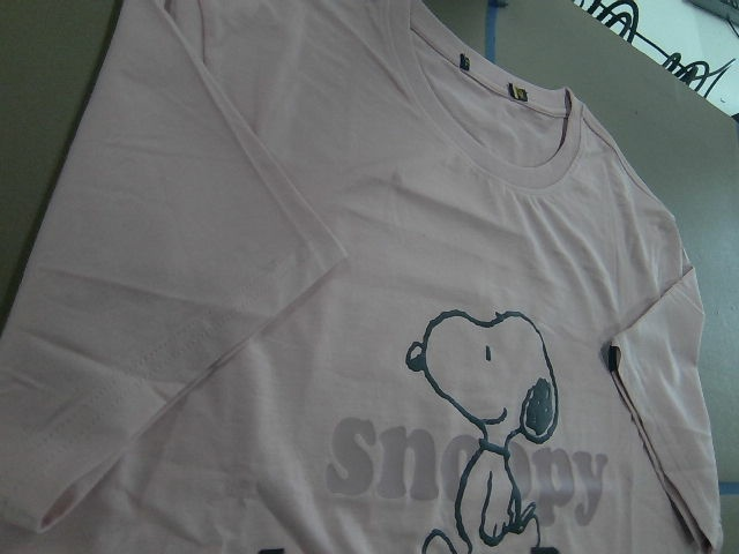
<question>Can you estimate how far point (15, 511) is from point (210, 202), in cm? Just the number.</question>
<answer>14.0</answer>
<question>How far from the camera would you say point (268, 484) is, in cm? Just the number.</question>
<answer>23.3</answer>
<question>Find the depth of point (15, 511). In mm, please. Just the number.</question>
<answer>182</answer>
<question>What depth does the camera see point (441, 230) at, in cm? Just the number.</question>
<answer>32.4</answer>
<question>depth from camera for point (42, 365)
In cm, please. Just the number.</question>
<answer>19.6</answer>
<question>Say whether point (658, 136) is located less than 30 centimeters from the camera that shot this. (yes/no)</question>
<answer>No.</answer>
